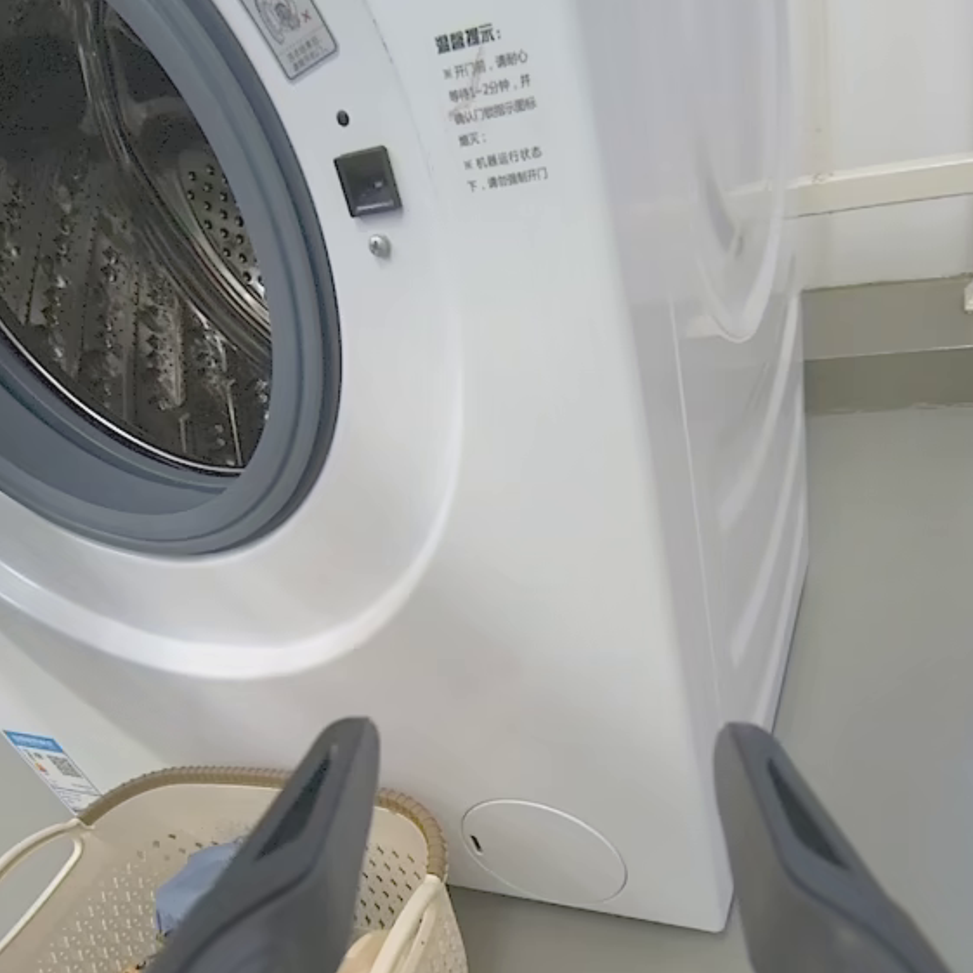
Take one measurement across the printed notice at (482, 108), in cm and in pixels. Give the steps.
Actual size: about 2.9 cm
Opposite edges: (446, 115), (537, 99)
Apparent size = sqrt((537 - 446)^2 + (115 - 99)^2) = 92 px
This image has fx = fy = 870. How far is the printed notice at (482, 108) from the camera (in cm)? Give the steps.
Depth = focal length * actual size / apparent size = 870 * 2.9 / 92 = 27.4 cm
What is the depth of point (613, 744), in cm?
43.5
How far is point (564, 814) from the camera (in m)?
0.488
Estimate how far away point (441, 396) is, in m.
0.353
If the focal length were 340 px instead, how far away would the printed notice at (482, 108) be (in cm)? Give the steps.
Depth = focal length * actual size / apparent size = 340 * 2.9 / 92 = 10.7 cm
